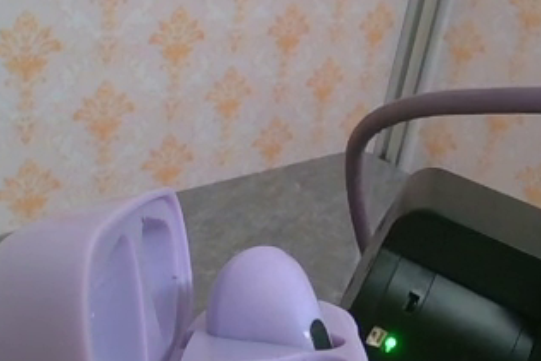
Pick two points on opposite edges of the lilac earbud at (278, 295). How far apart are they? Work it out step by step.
Actual size ≈ 1.2 cm
Opposite edges: (212, 287), (317, 301)
Apparent size = √((317 - 212)² + (301 - 287)²) = 106 px
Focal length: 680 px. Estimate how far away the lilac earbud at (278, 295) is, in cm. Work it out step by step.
Depth = focal length · actual size / apparent size = 680 · 1.2 / 106 = 7.7 cm
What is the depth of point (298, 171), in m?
0.779
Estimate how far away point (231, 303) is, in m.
0.075
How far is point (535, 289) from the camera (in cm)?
18.8
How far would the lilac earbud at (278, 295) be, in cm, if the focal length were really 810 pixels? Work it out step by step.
Depth = focal length · actual size / apparent size = 810 · 1.2 / 106 = 9.2 cm
